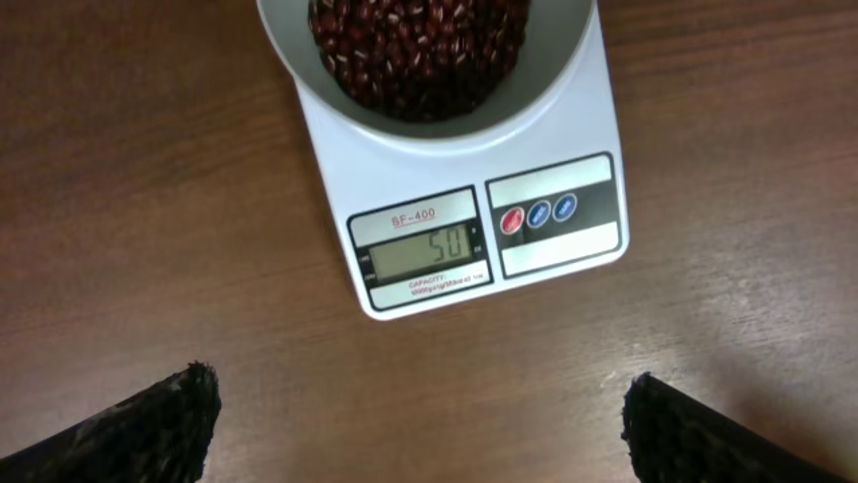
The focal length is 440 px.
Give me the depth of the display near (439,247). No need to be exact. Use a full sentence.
In this image, the depth of the display near (439,247) is roughly 23 cm.
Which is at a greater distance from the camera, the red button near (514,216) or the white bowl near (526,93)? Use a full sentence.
As for the red button near (514,216) and the white bowl near (526,93), the farther away is the red button.
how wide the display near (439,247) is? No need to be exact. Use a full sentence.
The display near (439,247) measures 2 cm across.
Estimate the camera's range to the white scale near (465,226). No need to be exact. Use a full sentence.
The estimated depth of the white scale near (465,226) from the camera is 23 cm.
